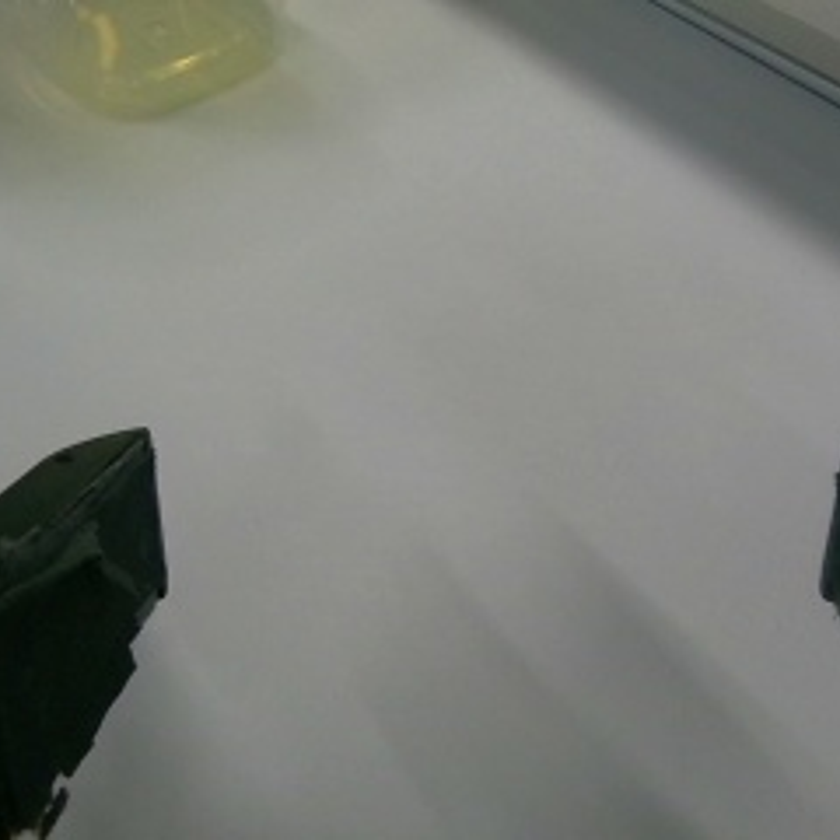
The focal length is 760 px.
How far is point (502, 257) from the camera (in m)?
0.181
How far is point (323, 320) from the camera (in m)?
0.173
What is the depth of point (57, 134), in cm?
20.8
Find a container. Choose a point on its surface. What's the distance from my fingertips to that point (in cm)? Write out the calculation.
Where the fingertips would meet: at (485, 463), depth ≈ 11.2 cm
Container: at (138, 43), depth ≈ 22.8 cm
Forward = object depth - fingertip depth = 22.8 - 11.2 = 11.6 cm
Right of the fingertips ≈ -9.6 cm
Down from the fingertips ≈ -12.0 cm
Straight-line distance = √(forward² + right² + down²) = √(11.6² + (-9.6)² + (-12.0)²) = 19.3 cm
